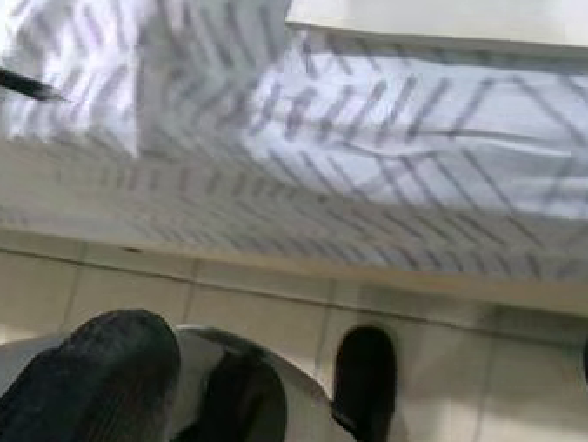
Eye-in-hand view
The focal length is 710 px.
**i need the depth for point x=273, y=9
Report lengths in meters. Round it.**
Around 0.34 m.

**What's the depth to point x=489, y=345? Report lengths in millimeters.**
673 mm, roughly.

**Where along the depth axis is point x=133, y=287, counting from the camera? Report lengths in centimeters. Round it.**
Point x=133, y=287 sits about 89 cm away.

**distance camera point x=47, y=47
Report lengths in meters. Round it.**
0.41 m from the camera.

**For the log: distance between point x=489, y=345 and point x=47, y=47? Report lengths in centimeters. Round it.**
Best guess: 47 cm.

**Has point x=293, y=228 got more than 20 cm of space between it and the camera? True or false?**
true

